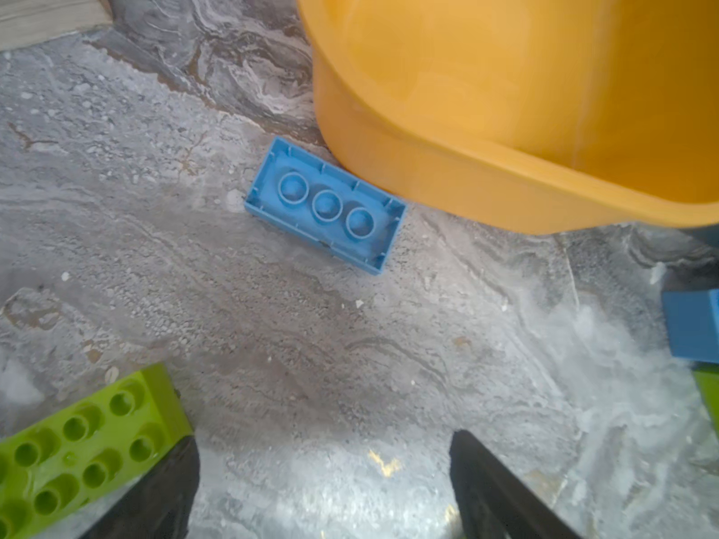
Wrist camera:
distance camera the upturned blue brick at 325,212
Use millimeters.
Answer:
135
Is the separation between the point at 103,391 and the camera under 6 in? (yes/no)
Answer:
yes
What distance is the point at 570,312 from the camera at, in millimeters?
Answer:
163
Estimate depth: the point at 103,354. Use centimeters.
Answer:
11.3
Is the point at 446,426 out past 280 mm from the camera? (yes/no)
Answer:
no
